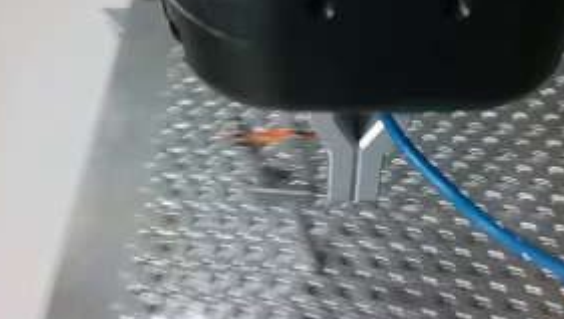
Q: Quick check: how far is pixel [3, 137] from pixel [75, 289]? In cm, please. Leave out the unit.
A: 15.5
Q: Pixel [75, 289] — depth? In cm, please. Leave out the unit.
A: 40.4
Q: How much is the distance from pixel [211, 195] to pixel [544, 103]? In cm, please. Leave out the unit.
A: 23.6
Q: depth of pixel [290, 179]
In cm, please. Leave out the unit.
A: 41.5
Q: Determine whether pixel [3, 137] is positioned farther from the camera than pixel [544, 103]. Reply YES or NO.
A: YES.
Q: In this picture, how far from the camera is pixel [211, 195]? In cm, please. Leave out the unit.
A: 41.9
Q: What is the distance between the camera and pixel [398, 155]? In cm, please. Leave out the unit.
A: 41.1
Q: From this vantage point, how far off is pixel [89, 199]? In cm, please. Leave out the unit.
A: 43.2
